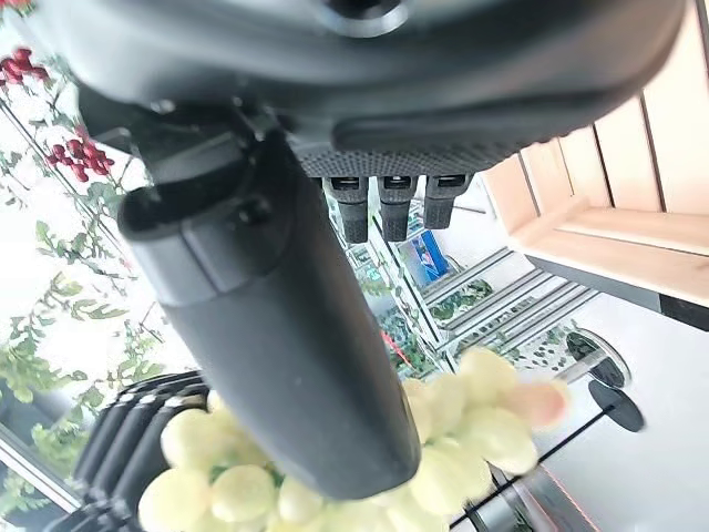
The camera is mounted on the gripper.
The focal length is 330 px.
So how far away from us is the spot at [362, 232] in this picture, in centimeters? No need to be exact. 17 cm.
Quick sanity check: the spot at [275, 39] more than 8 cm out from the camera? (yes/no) No.
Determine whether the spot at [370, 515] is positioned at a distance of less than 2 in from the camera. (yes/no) No.
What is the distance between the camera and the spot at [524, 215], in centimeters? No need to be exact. 44 cm.
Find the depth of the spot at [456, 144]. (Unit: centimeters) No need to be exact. 6 cm.
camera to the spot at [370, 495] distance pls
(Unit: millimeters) 92 mm.
